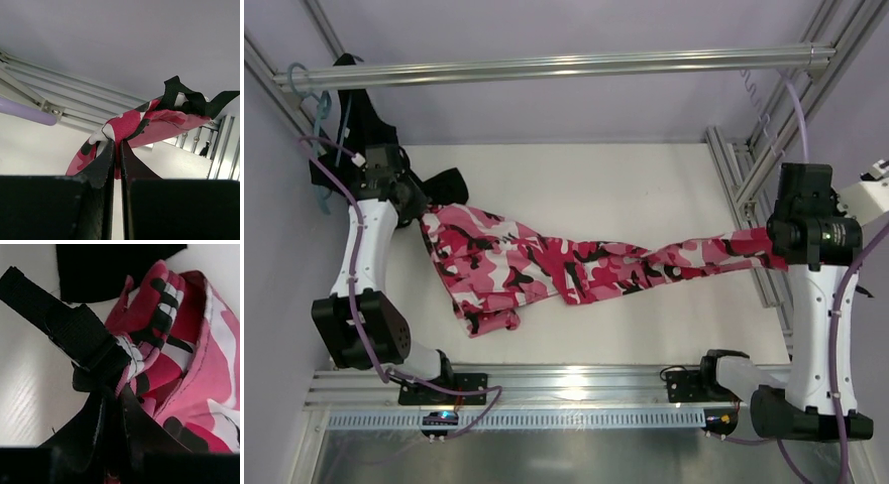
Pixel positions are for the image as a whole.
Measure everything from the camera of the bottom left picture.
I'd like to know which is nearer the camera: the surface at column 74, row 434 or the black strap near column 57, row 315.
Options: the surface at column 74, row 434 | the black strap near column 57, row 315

the surface at column 74, row 434

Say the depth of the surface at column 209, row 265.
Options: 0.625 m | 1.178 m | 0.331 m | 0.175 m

0.331 m

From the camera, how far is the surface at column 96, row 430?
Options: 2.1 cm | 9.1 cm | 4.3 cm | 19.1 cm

9.1 cm

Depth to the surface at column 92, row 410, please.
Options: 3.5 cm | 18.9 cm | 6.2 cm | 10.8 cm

10.8 cm

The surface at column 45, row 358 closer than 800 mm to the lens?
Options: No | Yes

Yes

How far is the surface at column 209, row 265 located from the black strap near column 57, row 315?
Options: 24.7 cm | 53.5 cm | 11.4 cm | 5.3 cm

24.7 cm

